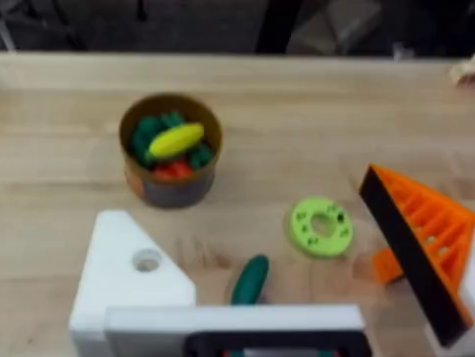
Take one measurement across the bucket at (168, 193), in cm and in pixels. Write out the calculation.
Actual size ~ 16.2 cm
Edge pixels: (170, 94), (170, 207)
Size in the image = 207 - 94 = 113 px
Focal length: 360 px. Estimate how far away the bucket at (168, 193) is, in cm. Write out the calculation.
Depth = focal length * actual size / size in the image = 360 * 16.2 / 113 = 51.6 cm
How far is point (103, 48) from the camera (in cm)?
207.5
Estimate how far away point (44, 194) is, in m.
0.562
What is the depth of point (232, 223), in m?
0.556
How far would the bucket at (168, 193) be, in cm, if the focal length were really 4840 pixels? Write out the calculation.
Depth = focal length * actual size / size in the image = 4840 * 16.2 / 113 = 693.9 cm
